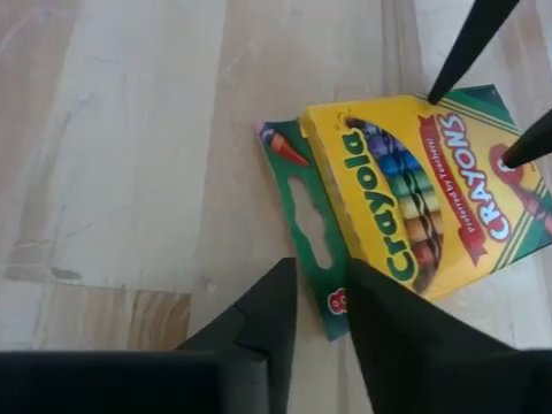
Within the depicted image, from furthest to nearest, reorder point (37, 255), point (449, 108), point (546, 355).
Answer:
1. point (449, 108)
2. point (37, 255)
3. point (546, 355)

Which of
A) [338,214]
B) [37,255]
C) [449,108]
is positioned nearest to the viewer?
[37,255]

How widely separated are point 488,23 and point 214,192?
9.8cm

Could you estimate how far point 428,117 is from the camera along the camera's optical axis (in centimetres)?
13.2

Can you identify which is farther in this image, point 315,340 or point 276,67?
point 276,67

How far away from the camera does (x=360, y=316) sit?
8.8 centimetres

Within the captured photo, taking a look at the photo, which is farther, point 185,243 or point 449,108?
point 449,108

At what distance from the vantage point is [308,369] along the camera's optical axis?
98 millimetres

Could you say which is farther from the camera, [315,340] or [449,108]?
[449,108]

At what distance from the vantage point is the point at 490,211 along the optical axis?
126 millimetres

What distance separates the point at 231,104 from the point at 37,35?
0.174 ft

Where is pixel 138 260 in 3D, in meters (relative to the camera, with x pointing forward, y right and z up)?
(0.091, -0.033, -0.013)

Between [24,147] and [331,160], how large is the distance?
0.080 meters

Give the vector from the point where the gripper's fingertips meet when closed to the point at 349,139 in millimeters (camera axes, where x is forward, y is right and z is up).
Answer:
(8, 9, 41)

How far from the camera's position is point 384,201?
0.113 m

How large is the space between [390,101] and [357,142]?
2.5 centimetres

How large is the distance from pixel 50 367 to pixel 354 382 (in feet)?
0.278

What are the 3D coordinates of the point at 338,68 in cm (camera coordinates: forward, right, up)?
(13.3, 2.3, 5.0)

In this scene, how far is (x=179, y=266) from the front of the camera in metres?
0.094

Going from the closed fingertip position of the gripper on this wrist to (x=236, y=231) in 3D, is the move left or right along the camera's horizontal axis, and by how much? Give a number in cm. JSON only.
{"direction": "left", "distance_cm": 2.5}

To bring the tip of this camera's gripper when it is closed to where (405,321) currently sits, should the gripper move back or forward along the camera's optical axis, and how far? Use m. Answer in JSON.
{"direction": "back", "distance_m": 0.042}

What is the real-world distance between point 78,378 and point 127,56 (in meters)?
0.095

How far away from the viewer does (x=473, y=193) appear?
12.6 cm

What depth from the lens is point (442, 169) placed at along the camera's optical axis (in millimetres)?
124

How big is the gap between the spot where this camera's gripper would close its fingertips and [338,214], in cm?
1.8

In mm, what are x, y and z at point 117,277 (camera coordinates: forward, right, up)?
(89, -37, -17)

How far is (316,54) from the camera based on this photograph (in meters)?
0.132
